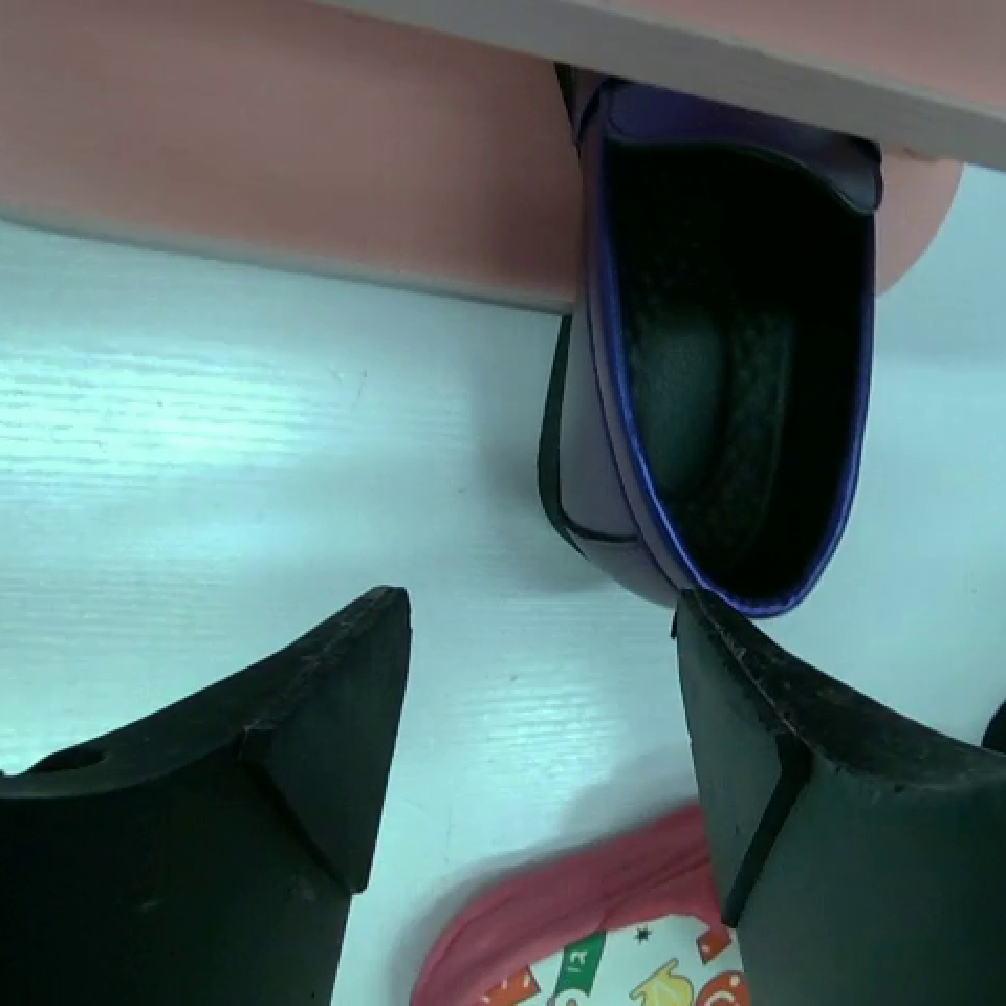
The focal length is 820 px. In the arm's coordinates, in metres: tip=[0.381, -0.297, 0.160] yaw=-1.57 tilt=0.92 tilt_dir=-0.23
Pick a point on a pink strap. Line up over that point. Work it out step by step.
Pink strap: at (648, 875)
Where the gripper would land: (439, 558)
Offset right in the image ≈ 0.069 m
Offset up in the image ≈ -0.110 m
Image right, in the arm's axes = (cos(yaw), sin(yaw)) = (cos(-1.57), sin(-1.57)) = (0.001, -1.000)
Image up, in the arm's axes = (-sin(yaw), cos(yaw)) = (1.000, 0.001)
Move = offset right × image right + offset up × image up = 0.069 × (0.001, -1.000) + (-0.110) × (1.000, 0.001) = (-0.110, -0.069) m
Target = tip + move = (0.381, -0.297) + (-0.110, -0.069) = (0.271, -0.366) m
Length of the move = √((-0.110)² + (-0.069)²) = 0.130 m
Lined up to begin with (within 0.02 m)? 0.130 ≥ 0.02, so no
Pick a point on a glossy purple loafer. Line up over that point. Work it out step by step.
Glossy purple loafer: at (774, 344)
Where the gripper would land: (439, 558)
Offset right in the image ≈ 0.084 m
Offset up in the image ≈ 0.064 m
Image right, in the arm's axes = (cos(yaw), sin(yaw)) = (cos(-1.57), sin(-1.57)) = (0.001, -1.000)
Image up, in the arm's axes = (-sin(yaw), cos(yaw)) = (1.000, 0.001)
Move = offset right × image right + offset up × image up = 0.084 × (0.001, -1.000) + 0.064 × (1.000, 0.001) = (0.064, -0.084) m
Target = tip + move = (0.381, -0.297) + (0.064, -0.084) = (0.445, -0.381) m
Length of the move = √(0.064² + (-0.084)²) = 0.106 m
Lined up to begin with (within 0.02 m)? 0.106 ≥ 0.02, so no
